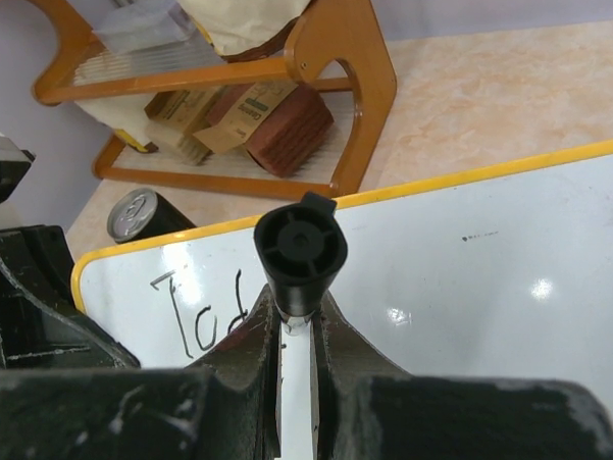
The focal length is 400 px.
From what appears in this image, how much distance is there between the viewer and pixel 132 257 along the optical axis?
0.24 meters

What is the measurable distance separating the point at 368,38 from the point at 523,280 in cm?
34.1

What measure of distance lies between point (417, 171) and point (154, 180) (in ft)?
1.31

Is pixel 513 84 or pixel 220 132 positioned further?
pixel 220 132

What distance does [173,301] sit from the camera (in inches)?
9.12

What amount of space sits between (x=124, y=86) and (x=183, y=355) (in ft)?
1.23

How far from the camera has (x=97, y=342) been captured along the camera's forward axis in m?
0.24

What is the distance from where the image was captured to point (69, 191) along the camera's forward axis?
2.210ft

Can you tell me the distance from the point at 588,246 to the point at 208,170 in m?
0.49

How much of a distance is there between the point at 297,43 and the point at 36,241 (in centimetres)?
24.3

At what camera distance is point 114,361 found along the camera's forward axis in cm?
24.3

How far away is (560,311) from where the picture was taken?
0.16 m

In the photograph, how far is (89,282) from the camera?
0.825 feet

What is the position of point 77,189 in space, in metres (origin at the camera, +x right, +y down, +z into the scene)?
(-0.391, -0.069, 0.681)

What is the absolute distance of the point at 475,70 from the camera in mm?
463

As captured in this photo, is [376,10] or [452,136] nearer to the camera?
[452,136]

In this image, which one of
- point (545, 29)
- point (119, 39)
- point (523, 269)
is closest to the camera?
point (523, 269)

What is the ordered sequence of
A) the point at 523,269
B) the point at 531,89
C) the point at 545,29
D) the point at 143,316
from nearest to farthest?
the point at 523,269, the point at 143,316, the point at 531,89, the point at 545,29

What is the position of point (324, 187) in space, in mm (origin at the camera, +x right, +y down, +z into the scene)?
(20, -45, 428)

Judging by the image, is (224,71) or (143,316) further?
(224,71)

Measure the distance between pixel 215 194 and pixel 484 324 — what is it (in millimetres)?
429

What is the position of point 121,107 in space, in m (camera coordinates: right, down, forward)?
(-0.266, -0.176, 0.578)

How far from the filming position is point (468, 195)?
0.17 meters
